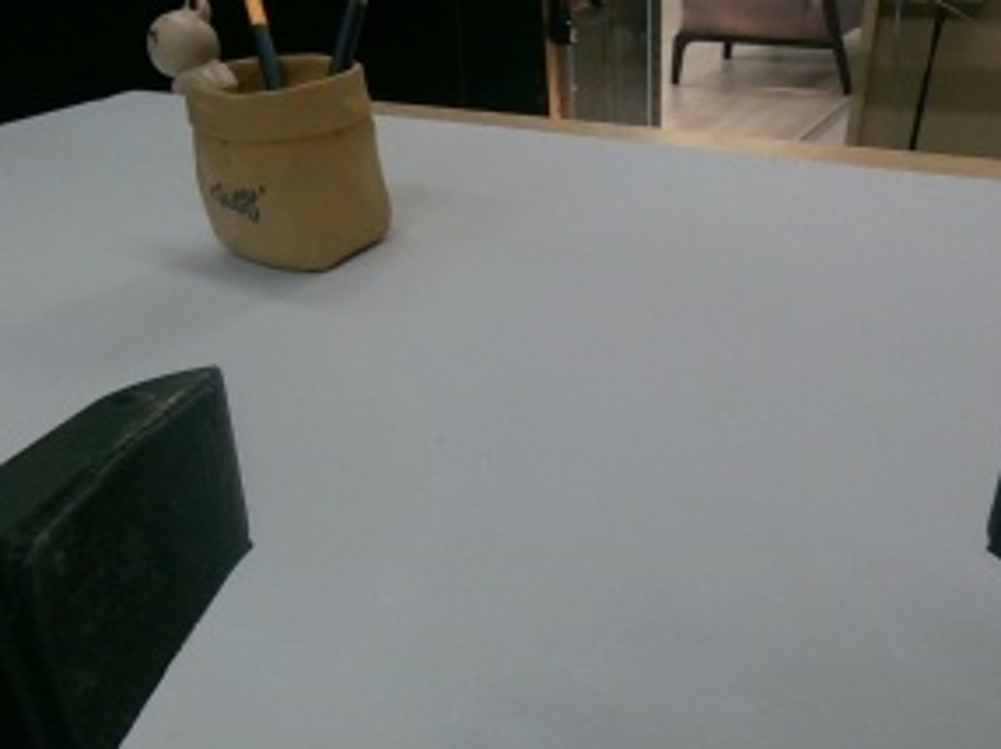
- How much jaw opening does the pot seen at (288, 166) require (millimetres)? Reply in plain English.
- The true width of the pot seen at (288, 166) is 77 millimetres.
